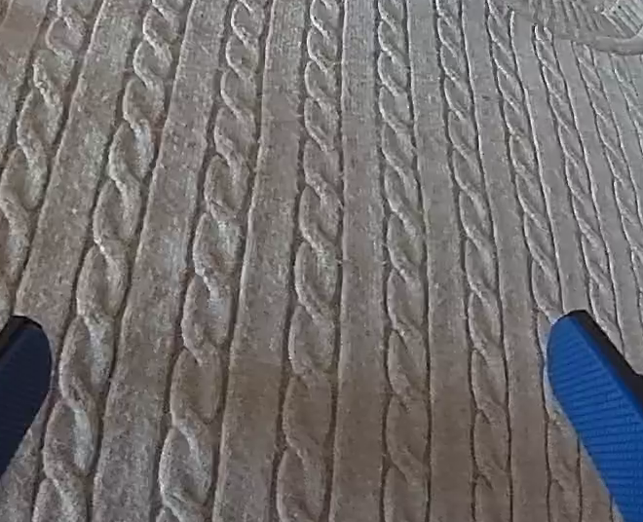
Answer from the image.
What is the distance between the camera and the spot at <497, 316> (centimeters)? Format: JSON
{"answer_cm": 18.0}

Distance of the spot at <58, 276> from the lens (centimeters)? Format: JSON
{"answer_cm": 13.3}

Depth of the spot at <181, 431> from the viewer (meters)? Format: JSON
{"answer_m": 0.132}

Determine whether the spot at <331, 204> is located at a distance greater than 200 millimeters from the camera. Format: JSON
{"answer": false}

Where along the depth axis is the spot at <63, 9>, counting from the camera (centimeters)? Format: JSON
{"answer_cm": 16.8}

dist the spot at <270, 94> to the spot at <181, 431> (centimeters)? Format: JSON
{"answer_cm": 10.8}

